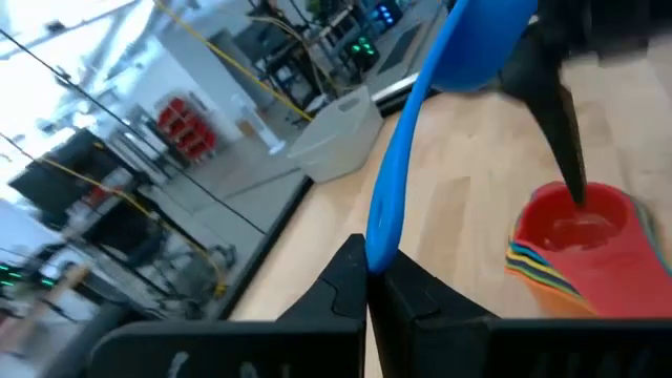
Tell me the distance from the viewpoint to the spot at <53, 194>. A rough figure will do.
8 ft
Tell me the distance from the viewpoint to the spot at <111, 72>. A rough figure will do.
15 ft
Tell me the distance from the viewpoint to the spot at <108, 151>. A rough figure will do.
8 ft
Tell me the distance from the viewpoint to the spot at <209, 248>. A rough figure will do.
11 ft
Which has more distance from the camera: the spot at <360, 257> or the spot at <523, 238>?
the spot at <523, 238>
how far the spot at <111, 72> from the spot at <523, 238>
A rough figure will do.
18 ft
